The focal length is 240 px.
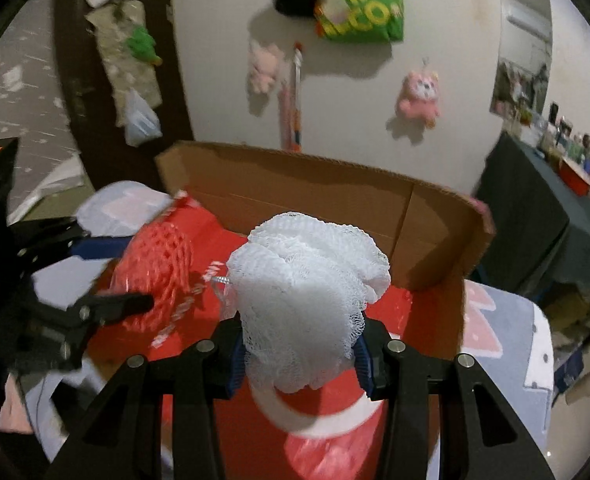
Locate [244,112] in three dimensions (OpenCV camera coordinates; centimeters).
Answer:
(-29.8, -74.2, 124.6)

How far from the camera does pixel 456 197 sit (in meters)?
0.16

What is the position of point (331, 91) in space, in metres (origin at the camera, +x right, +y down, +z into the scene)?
(0.170, -0.702, 0.979)

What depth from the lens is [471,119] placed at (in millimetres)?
758

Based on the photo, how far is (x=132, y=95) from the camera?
0.86 metres

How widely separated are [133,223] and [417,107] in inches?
40.73

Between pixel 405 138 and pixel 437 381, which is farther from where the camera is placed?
pixel 405 138

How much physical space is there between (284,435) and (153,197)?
46.0 cm

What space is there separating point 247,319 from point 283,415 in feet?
0.50

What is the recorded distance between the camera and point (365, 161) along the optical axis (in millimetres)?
1173

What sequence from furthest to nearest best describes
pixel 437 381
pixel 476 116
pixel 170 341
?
pixel 476 116 → pixel 170 341 → pixel 437 381

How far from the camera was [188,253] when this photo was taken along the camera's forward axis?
0.16 meters

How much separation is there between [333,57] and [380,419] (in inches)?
47.28

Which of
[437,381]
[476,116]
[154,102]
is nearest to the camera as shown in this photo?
[437,381]

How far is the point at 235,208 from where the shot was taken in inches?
11.91

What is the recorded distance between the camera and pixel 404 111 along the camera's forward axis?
2.689ft

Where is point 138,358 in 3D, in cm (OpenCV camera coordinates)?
(-5.4, 4.1, 6.3)

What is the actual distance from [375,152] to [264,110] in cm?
64.1

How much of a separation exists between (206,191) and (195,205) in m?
0.04

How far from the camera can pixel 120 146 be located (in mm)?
989

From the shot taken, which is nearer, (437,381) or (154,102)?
(437,381)

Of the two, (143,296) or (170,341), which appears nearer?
(143,296)

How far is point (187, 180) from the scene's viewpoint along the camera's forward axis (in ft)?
1.00
